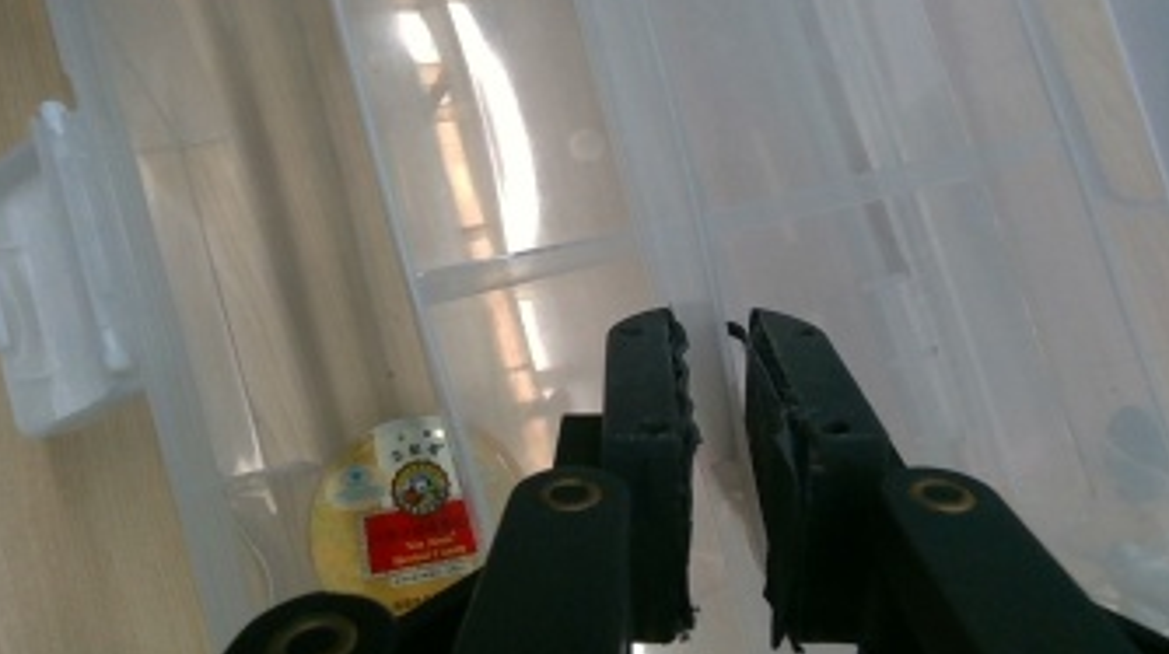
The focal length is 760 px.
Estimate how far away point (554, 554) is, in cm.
6.4
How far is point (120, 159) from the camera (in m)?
0.175
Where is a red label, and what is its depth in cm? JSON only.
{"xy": [411, 540], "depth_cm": 23.9}
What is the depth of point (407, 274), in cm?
27.3
